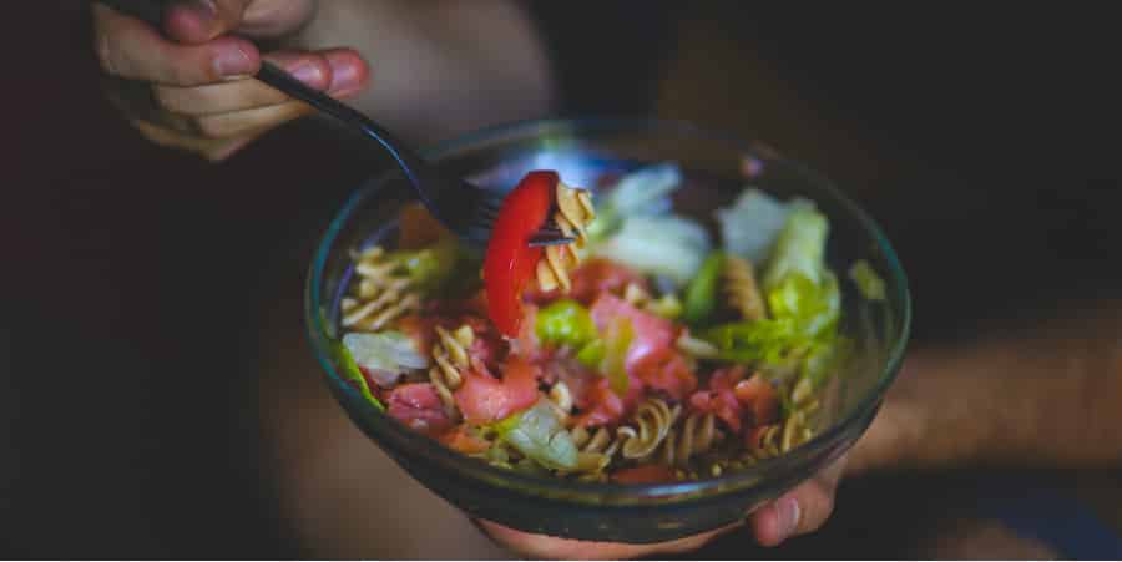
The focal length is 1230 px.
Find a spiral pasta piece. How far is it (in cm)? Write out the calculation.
Position in the image: (570, 227)
Edge pixels: (551, 289), (579, 190)
Size in pixels = sqrt((579 - 551)^2 + (289 - 190)^2) = 103 px
Actual size ≈ 3.7 cm
Distance = focal length * actual size / size in pixels = 1230 * 3.7 / 103 = 44.2 cm
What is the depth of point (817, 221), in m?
0.50
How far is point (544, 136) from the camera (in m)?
0.53
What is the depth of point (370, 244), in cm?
49.4
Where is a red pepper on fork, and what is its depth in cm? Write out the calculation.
Position in the image: (516, 248)
Edge pixels: (496, 327), (536, 171)
Size in pixels = sqrt((536 - 496)^2 + (327 - 171)^2) = 161 px
Actual size ≈ 5.5 cm
Distance = focal length * actual size / size in pixels = 1230 * 5.5 / 161 = 42.0 cm
